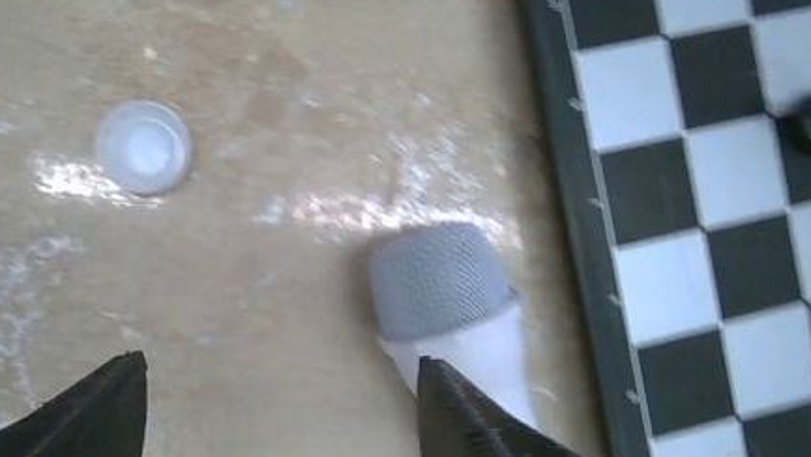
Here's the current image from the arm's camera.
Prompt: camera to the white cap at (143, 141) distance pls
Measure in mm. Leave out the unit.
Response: 249

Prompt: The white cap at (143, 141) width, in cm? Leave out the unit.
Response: 3

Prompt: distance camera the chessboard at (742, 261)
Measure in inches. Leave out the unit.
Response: 10

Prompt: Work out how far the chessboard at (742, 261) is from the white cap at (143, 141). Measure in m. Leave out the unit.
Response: 0.22

